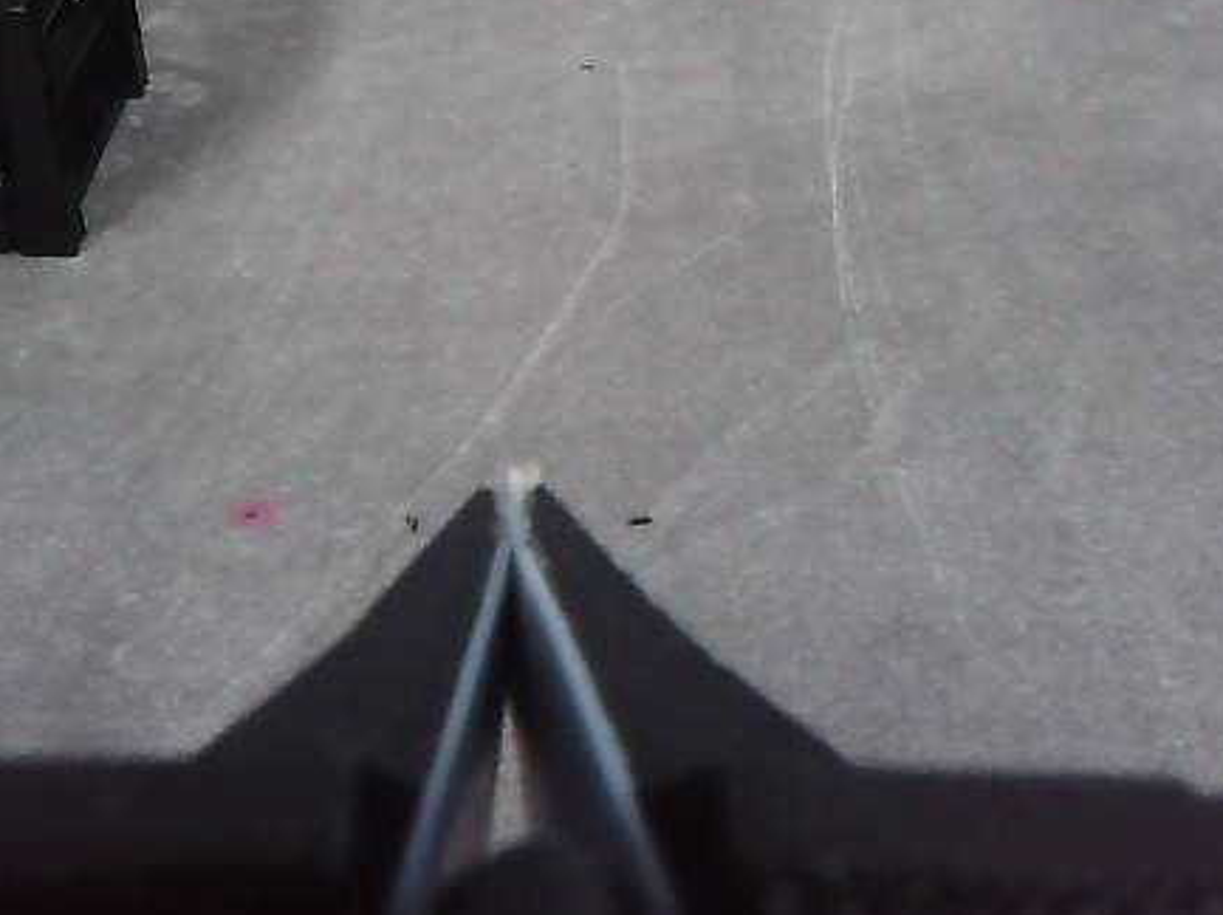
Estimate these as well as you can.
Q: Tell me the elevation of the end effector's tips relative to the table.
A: The tips are 0.116 m up.
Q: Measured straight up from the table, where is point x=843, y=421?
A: It's 0.000 m up.
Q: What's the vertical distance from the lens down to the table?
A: It's 0.213 m up.
